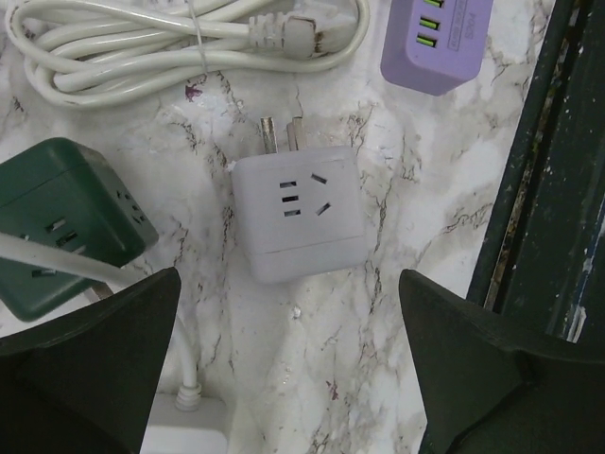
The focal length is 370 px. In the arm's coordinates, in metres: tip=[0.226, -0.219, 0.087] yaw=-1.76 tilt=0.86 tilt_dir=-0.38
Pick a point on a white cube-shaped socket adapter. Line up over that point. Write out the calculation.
White cube-shaped socket adapter: at (299, 215)
Spot straight below the gripper: (282, 272)
Error right in the picture ~ 0.007 m
Error up in the picture ~ 0.026 m
Picture right, in the arm's axes = (cos(yaw), sin(yaw)) = (cos(-1.76), sin(-1.76)) = (-0.188, -0.982)
Picture up, in the arm's axes = (-sin(yaw), cos(yaw)) = (0.982, -0.188)
Move = error right * picture right + error up * picture up = 0.007 * (-0.188, -0.982) + 0.026 * (0.982, -0.188) = (0.024, -0.012) m
Goal = tip + move = (0.226, -0.219) + (0.024, -0.012) = (0.250, -0.231) m
Distance to move = sqrt(0.024**2 + (-0.012)**2) = 0.027 m
Lined up to begin with (within 0.02 m)? 0.027 >= 0.02, so no
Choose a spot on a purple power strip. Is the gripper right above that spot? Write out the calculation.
Purple power strip: at (433, 51)
Spot straight below the gripper: (282, 272)
Error right in the picture ~ 0.089 m
Error up in the picture ~ 0.116 m
Picture right, in the arm's axes = (cos(yaw), sin(yaw)) = (cos(-1.76), sin(-1.76)) = (-0.188, -0.982)
Picture up, in the arm's axes = (-sin(yaw), cos(yaw)) = (0.982, -0.188)
Move = error right * picture right + error up * picture up = 0.089 * (-0.188, -0.982) + 0.116 * (0.982, -0.188) = (0.097, -0.109) m
Goal = tip + move = (0.226, -0.219) + (0.097, -0.109) = (0.323, -0.328) m
Distance to move = sqrt(0.097**2 + (-0.109)**2) = 0.146 m
Lined up (within 0.02 m)? 0.146 >= 0.02, so no
